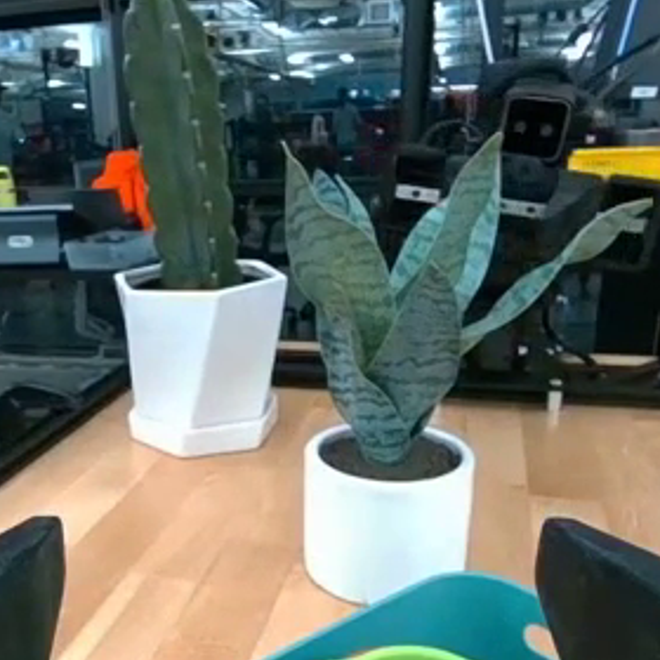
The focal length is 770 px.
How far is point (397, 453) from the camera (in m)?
0.431
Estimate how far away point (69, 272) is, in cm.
225.9
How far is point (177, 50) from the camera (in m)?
0.551
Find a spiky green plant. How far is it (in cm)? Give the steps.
Location: (168, 64)
Endpoints: (140, 141), (222, 128)
Apparent size = √((222 - 140)² + (141 - 128)²) = 83 px
Physical size ≈ 6.4 cm
Depth = focal length × physical size / apparent size = 770 × 6.4 / 83 = 59.4 cm
